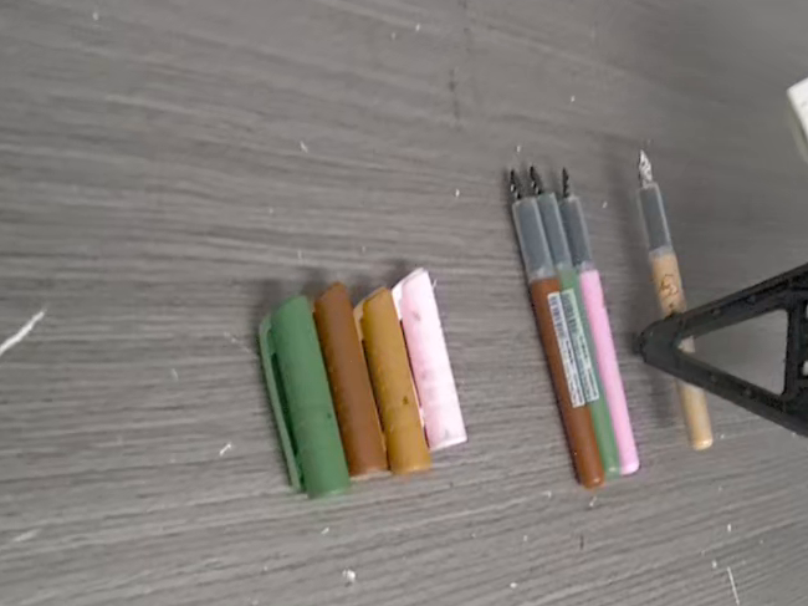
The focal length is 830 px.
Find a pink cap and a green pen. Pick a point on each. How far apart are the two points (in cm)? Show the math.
Pink cap: at (415, 294), depth ≈ 28.7 cm
Green pen: at (547, 205), depth ≈ 34.3 cm
Offset in the image plane ≈ 6.6 cm
Depth offset = 34.3 - 28.7 = 5.6 cm
Straight-line distance = √(offset in the image plane² + depth offset²) = √(6.6² + 5.6²) = 8.7 cm
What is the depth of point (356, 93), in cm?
30.2
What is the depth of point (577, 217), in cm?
35.3
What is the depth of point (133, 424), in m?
0.229
